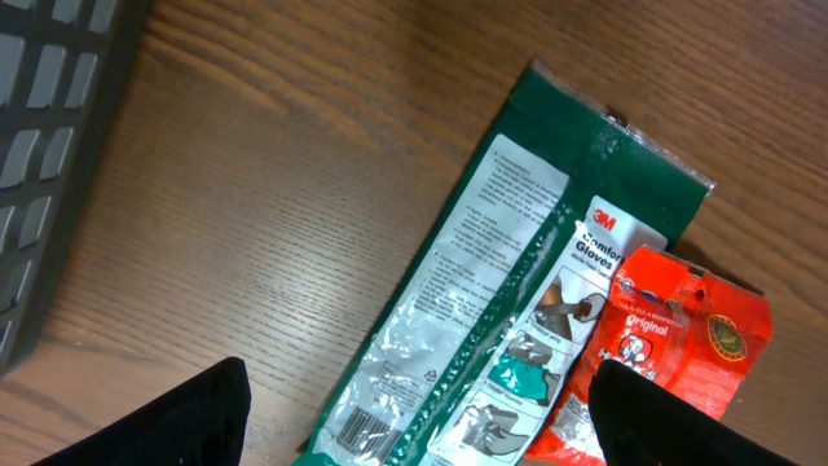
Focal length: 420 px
To get my fingers lined up with the red snack bag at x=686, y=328, which way and how far do I move sideways?
=> Right: 0.162 meters.
How far does the hand need to go straight ahead to be even with the red snack bag?
=> 0.129 meters.
If I want the fingers aimed exactly at the barcode at x=366, y=438, how do I shift them without going forward?
=> Left: 0.033 meters / down: 0.173 meters.
How far ahead along the tool axis is the packet at x=571, y=194 from the TCP?
=> 0.165 meters.
What distance is the barcode at x=366, y=438 from the camera at?
=> 0.279 meters.
